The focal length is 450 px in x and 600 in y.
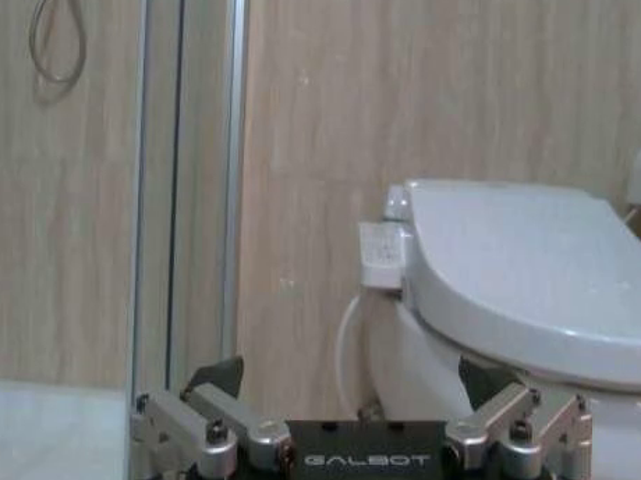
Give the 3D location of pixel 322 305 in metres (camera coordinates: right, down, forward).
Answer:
(0.006, 0.113, 1.048)

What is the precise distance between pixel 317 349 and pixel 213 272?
27.5 centimetres

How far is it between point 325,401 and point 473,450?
0.946 m

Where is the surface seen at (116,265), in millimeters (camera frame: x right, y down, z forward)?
(-489, 45, 1100)

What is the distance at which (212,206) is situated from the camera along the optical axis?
1067mm

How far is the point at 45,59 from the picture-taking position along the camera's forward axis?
1109mm

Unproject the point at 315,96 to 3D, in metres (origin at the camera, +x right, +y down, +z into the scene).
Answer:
(-0.010, -0.247, 1.040)

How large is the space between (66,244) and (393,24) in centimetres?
87.2

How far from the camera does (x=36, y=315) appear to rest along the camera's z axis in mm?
1112

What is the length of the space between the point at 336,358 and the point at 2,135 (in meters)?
0.908

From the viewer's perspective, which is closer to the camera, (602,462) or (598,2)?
(602,462)

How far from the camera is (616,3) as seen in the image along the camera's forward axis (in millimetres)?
1005

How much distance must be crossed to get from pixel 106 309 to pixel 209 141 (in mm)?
395

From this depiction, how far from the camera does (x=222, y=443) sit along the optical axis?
0.437ft

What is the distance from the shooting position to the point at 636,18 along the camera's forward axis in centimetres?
100.5

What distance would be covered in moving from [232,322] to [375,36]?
593 millimetres

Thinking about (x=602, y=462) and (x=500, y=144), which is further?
(x=500, y=144)

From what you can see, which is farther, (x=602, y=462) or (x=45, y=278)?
(x=45, y=278)

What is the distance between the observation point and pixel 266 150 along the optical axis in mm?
1053

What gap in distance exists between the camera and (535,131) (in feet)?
3.336

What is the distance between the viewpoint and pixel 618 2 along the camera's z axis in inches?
39.56
